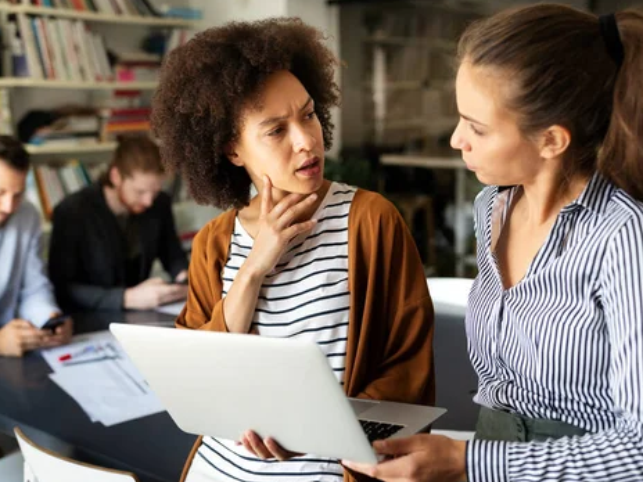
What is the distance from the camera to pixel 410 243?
4.83ft

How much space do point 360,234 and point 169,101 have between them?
1.47ft

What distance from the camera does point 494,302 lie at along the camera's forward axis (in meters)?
1.19

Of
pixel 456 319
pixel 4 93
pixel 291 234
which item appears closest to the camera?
pixel 291 234

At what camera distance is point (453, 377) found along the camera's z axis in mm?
2078

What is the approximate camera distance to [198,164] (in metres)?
1.54

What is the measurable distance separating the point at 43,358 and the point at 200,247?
0.97 meters

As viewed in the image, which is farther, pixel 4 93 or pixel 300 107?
pixel 4 93

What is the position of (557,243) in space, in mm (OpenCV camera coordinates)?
(321, 3, 1093)

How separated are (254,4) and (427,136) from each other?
128cm

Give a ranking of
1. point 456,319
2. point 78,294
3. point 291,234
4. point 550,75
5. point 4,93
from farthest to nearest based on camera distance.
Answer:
point 4,93, point 78,294, point 456,319, point 291,234, point 550,75

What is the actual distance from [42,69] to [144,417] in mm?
2864

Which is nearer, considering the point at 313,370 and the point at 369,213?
the point at 313,370

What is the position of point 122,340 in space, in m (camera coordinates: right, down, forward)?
(-0.31, 0.15, 1.24)

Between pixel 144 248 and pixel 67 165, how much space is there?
1.35m

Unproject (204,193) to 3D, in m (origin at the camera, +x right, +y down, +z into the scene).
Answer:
(-0.23, -0.09, 1.58)

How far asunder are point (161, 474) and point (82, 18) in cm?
345

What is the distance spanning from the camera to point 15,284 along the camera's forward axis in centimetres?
275

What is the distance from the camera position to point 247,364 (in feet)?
3.69

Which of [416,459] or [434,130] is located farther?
[434,130]

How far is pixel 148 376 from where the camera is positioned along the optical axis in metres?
1.27

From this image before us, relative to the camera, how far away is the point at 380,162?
491 cm

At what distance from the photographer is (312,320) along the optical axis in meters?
1.45
